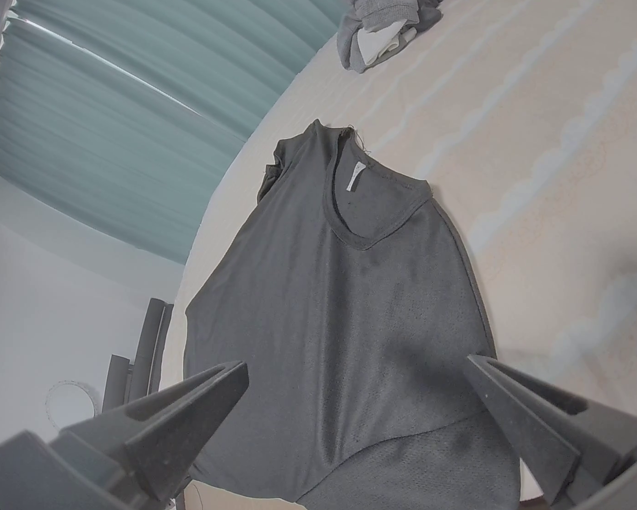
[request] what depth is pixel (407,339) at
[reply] 13.0 cm
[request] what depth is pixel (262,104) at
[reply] 140.3 cm
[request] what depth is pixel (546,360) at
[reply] 7.1 cm
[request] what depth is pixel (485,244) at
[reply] 11.3 cm
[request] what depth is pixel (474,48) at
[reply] 15.8 cm
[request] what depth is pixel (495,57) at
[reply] 13.5 cm
